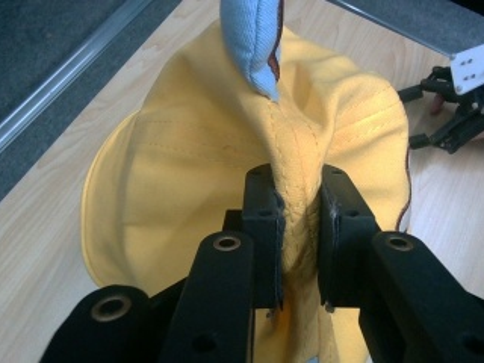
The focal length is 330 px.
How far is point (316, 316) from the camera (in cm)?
9.3
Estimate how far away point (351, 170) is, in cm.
13.1
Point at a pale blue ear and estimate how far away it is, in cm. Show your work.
Position in the image: (250, 17)
Opposite edges: (229, 50), (279, 50)
Span in pixels = 279 - 229 = 50 px
Physical span ~ 1.4 cm
Depth = focal length * physical span / span in pixels = 330 * 1.4 / 50 = 9.2 cm
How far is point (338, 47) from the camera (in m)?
0.53
